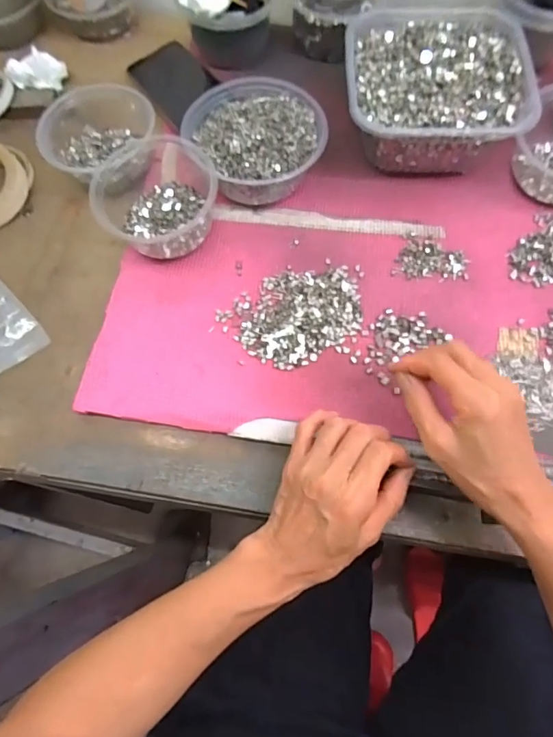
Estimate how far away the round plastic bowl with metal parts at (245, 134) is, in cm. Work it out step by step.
Endpoints: (212, 87), (288, 196)
Real size ≈ 13.6 cm
Apparent size = sqrt((288 - 212)^2 + (196 - 87)^2) = 133 px
Focal length ≈ 470 px
Distance = focal length * real size / apparent size = 470 * 13.6 / 133 = 48.1 cm
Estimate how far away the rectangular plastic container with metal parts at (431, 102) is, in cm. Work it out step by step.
Endpoints: (346, 88), (538, 88)
Real size ≈ 20.0 cm
Apparent size = 538 - 346 = 192 px
Distance = focal length * real size / apparent size = 470 * 20.0 / 192 = 49.0 cm
